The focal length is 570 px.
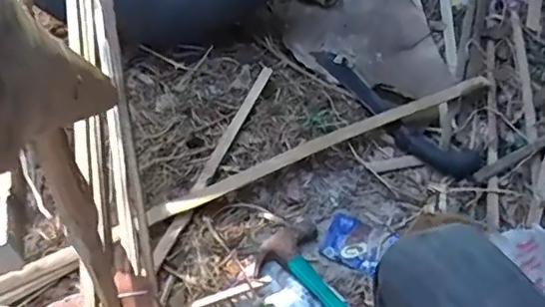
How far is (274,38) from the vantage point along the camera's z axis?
1114 millimetres

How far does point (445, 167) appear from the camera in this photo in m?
0.911

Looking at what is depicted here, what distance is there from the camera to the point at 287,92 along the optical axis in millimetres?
997

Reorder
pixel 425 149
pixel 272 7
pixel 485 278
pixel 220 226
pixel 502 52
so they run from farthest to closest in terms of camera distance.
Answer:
pixel 272 7 → pixel 502 52 → pixel 425 149 → pixel 220 226 → pixel 485 278

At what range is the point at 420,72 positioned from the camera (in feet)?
3.382

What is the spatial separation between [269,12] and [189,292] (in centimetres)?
62.7

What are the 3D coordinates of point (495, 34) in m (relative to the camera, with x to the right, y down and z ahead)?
(0.413, -0.221, 1.051)

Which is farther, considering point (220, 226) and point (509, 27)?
point (509, 27)

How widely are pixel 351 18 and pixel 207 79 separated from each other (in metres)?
0.311

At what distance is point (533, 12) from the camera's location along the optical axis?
1.070m

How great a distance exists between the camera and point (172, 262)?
0.784m

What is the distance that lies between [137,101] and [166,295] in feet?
1.187

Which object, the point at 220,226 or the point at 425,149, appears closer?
the point at 220,226

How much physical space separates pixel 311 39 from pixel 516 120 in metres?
0.402

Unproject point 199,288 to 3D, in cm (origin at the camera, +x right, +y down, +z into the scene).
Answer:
(-9.9, 18.2, 76.6)

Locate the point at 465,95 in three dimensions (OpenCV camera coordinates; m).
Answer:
(0.332, -0.100, 0.975)

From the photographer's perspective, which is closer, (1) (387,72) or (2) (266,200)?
(2) (266,200)

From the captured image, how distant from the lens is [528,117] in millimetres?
960

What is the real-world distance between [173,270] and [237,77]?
0.396 metres

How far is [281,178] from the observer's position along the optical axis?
88.5 centimetres

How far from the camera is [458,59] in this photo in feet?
3.392

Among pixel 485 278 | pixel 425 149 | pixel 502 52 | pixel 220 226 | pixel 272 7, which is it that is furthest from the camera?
pixel 272 7

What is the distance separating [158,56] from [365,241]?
50.9 cm
